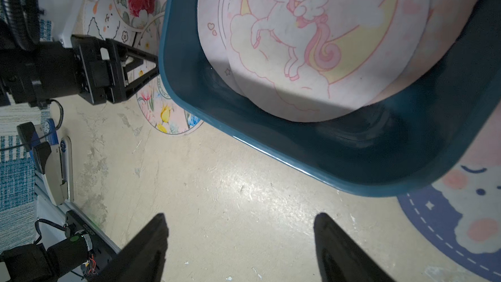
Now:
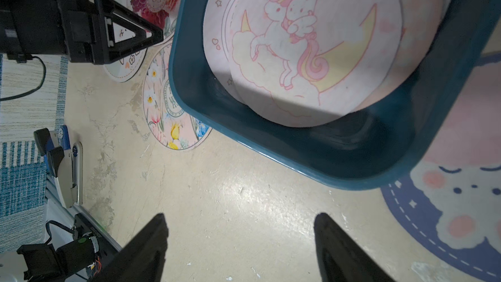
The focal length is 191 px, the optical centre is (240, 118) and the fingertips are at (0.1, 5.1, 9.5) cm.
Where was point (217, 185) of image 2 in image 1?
[215, 183]
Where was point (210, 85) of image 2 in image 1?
[206, 75]
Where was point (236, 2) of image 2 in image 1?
out of view
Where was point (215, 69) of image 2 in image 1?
[212, 57]
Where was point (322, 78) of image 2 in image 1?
[333, 68]
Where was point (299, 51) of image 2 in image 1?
[307, 37]
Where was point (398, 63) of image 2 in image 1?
[422, 50]
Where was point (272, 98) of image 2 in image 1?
[276, 90]
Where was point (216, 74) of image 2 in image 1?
[212, 63]
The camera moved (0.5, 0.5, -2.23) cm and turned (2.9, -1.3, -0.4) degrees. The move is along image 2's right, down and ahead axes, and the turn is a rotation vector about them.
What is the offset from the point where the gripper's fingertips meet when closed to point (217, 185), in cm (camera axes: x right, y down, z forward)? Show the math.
Same point in image 1: (215, 183)
Lens distortion: small
With the camera's turn undone = (215, 183) rotated by (-2.9, 1.3, 0.4) degrees = (218, 194)
Disparity in y = 194 - 185 = 9 px, too small to triangulate
Estimated depth ≈ 29.6 cm
Right of the camera ≈ -3.7 cm
Down from the camera ≈ 9.7 cm
Offset = (right, down, depth) - fingertips = (-3.7, 9.7, 29.6) - (0.1, 5.1, 9.5) = (-3.8, 4.6, 20.1) cm
Would closing now pinch that exact spot? no
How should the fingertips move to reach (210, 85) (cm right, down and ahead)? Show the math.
Same point in image 1: (206, 75)
Lens distortion: small
With the camera's turn undone = (206, 75) rotated by (-2.9, 1.3, 0.4) degrees = (211, 85)
Disparity in x = 211 - 210 = 1 px, too small to triangulate
Estimated depth ≈ 27.1 cm
Right of the camera ≈ -4.2 cm
Down from the camera ≈ -4.4 cm
Offset = (right, down, depth) - fingertips = (-4.2, -4.4, 27.1) - (0.1, 5.1, 9.5) = (-4.3, -9.5, 17.6) cm
Would closing now pinch that exact spot? no
